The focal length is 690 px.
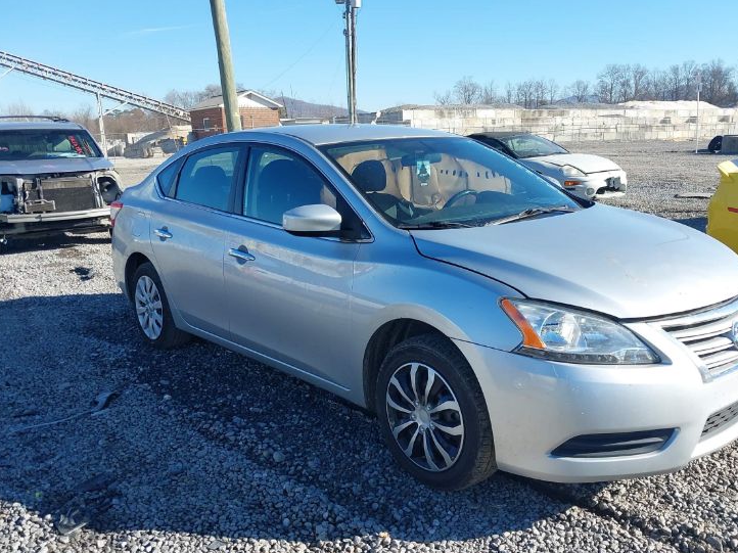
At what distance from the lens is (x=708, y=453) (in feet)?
9.54

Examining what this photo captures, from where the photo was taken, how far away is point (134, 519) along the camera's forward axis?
3188 millimetres

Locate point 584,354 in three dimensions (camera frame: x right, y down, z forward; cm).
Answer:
(87, 31, 278)

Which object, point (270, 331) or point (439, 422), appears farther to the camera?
point (270, 331)

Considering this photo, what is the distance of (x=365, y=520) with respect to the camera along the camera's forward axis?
3106mm

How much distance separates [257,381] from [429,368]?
6.41 feet

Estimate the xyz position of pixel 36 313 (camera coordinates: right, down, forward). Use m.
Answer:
(-3.24, 0.36, 6.88)

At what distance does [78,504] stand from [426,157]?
270 centimetres

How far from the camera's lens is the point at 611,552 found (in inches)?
110

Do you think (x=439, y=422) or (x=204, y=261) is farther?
(x=204, y=261)

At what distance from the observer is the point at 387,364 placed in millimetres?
3359

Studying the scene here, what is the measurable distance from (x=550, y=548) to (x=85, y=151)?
1054 centimetres

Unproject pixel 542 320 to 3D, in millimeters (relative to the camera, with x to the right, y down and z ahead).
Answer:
(719, 182, 2856)

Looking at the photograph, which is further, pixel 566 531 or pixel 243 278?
pixel 243 278

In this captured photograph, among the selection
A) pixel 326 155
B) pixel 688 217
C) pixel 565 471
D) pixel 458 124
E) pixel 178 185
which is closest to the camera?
pixel 565 471

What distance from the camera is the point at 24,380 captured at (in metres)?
5.02

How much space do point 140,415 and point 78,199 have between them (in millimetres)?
6873

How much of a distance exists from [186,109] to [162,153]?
19799mm

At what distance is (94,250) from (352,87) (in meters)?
20.8

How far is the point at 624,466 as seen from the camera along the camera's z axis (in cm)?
281

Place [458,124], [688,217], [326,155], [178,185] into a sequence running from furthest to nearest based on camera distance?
[458,124] → [688,217] → [178,185] → [326,155]

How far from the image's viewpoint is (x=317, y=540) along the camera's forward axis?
2.98m

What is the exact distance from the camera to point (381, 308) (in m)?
3.37
